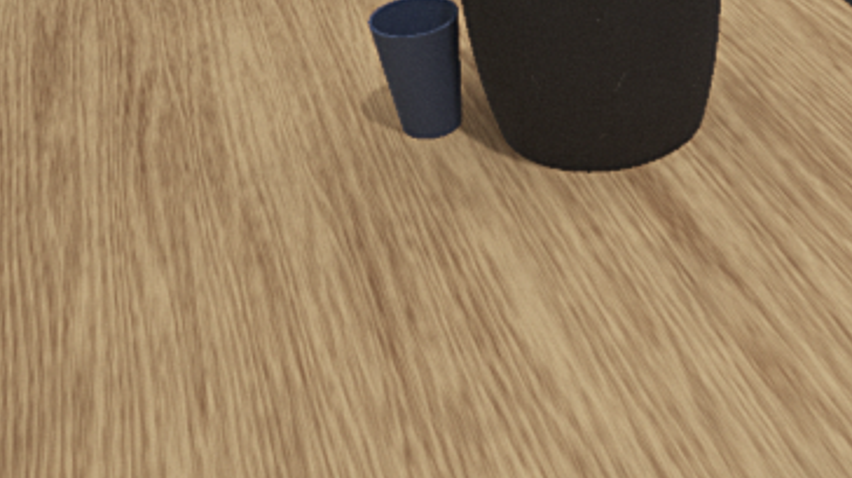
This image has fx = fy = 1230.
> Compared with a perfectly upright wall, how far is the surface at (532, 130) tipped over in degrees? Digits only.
11
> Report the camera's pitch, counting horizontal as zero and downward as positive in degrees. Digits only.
36
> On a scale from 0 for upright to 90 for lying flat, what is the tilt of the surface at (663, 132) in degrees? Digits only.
12
